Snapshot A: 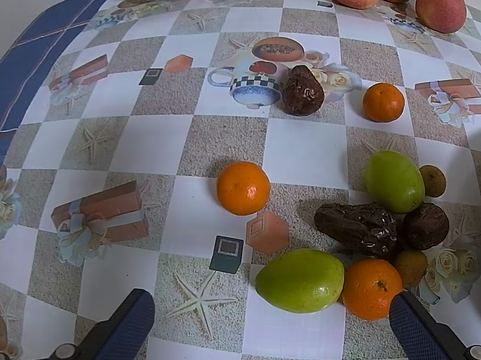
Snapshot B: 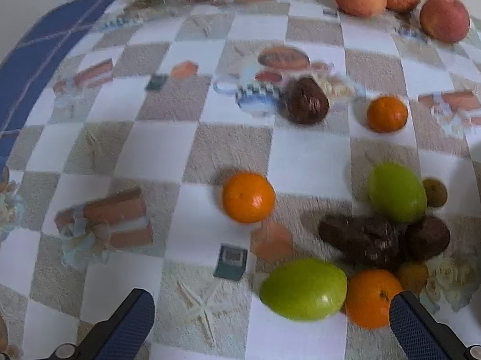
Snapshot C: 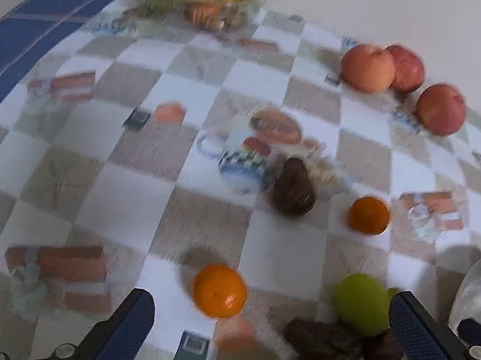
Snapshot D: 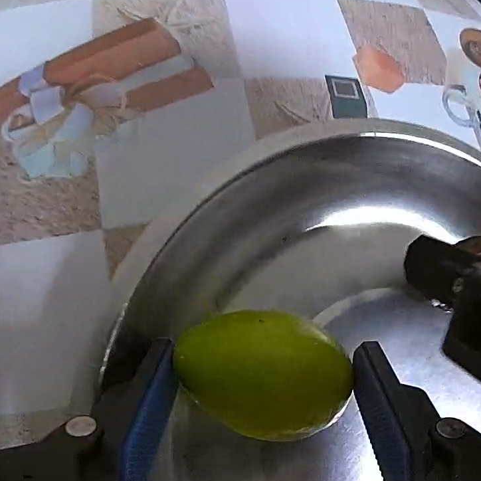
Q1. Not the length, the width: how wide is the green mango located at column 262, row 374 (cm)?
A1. To fit around the green mango located at column 262, row 374, the fingers should spread 4.9 centimetres.

